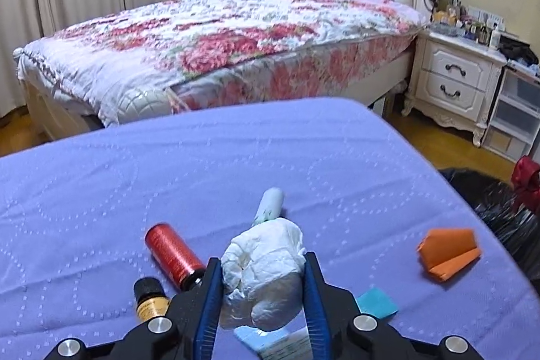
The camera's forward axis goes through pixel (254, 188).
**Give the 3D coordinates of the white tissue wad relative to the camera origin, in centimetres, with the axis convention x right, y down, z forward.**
0.1, 2.5, 10.5

